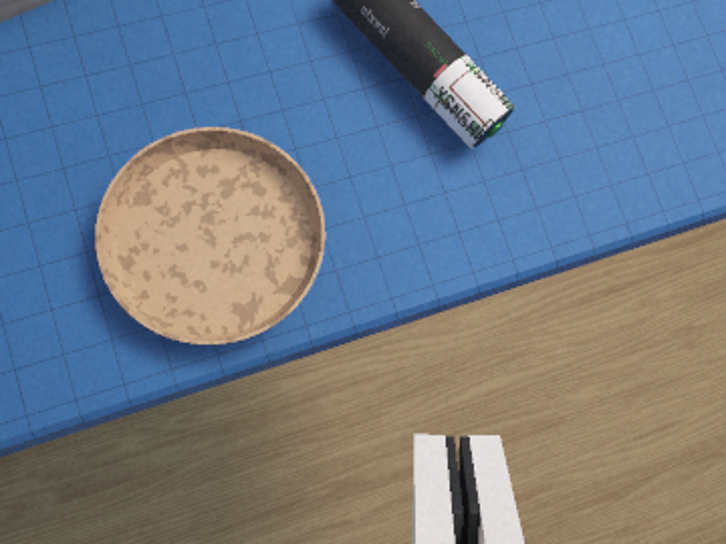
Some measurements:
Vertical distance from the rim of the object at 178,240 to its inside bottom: 0.8 cm
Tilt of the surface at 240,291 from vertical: 90 deg
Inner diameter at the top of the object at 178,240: 6.1 cm
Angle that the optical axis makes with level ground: 78 deg
